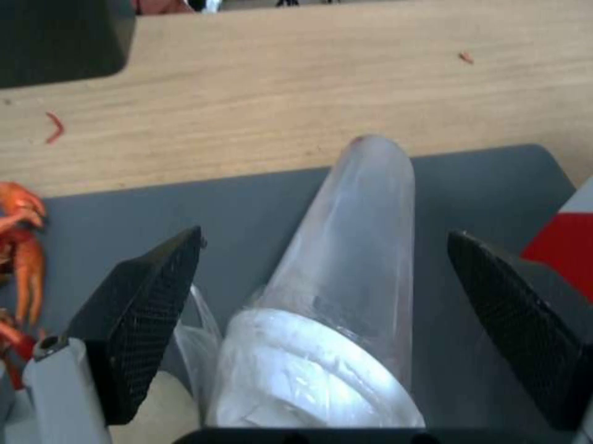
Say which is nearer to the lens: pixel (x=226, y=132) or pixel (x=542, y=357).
pixel (x=542, y=357)
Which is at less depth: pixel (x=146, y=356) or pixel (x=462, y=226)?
pixel (x=146, y=356)
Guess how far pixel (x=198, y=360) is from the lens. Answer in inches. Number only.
7.4
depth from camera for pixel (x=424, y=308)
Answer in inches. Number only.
8.2
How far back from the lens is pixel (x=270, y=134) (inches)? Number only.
11.9
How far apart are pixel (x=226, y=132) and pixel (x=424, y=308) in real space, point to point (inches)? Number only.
8.6
